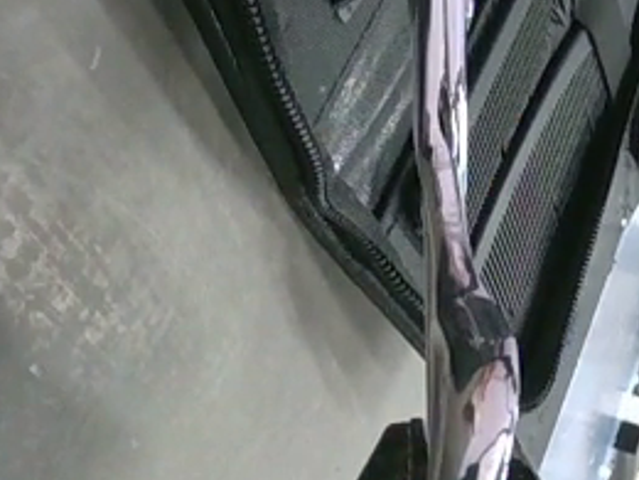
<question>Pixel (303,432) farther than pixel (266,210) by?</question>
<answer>4.1 cm</answer>
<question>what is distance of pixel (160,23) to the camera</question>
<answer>13.0 cm</answer>
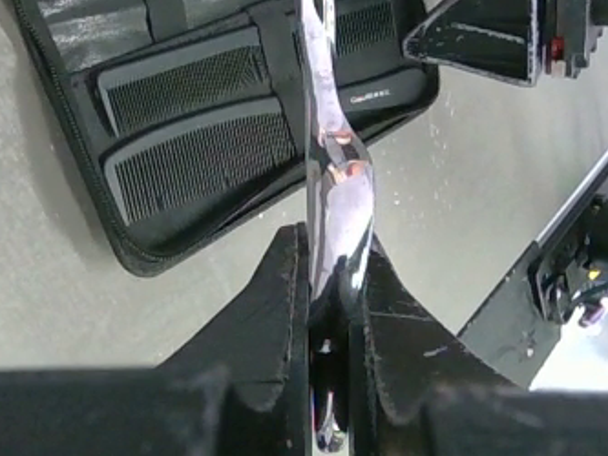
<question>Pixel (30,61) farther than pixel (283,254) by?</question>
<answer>13.7 cm</answer>
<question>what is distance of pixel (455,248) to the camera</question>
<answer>50.3 cm</answer>
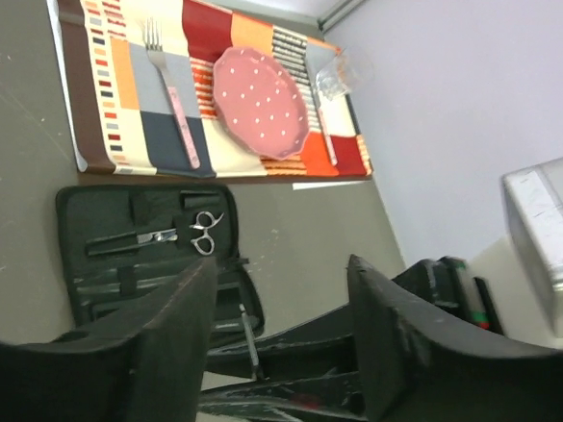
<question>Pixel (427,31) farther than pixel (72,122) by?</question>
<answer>31.8 cm</answer>
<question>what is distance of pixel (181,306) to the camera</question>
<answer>9.5 cm</answer>
